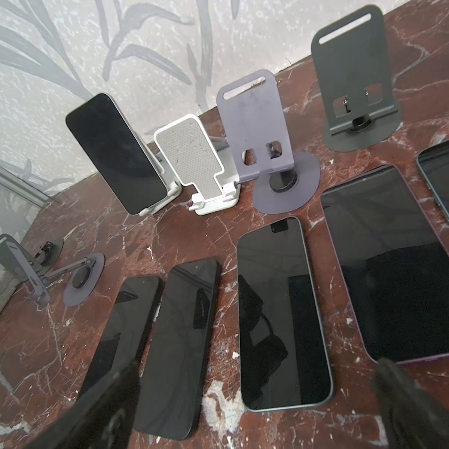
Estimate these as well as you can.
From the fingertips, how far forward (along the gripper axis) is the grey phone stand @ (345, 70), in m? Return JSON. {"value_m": 0.197}
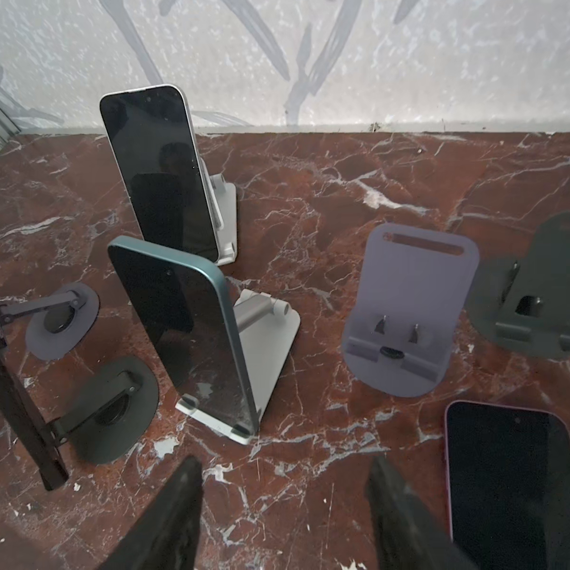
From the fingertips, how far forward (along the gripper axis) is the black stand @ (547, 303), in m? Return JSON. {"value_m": 0.113}
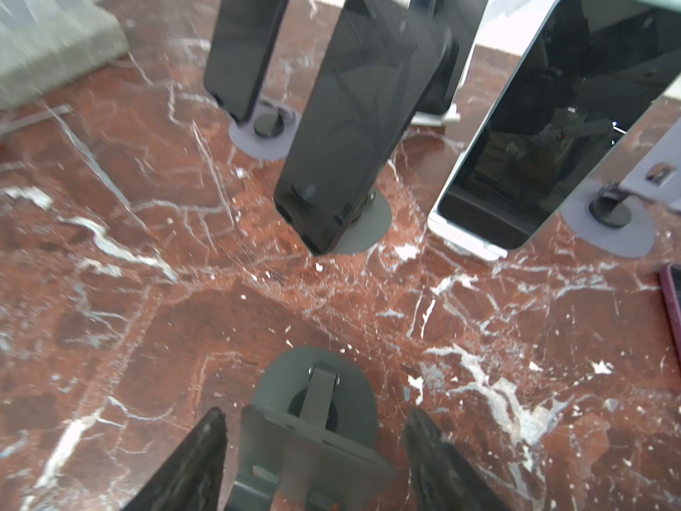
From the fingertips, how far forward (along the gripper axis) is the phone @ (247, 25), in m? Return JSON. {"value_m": 0.222}
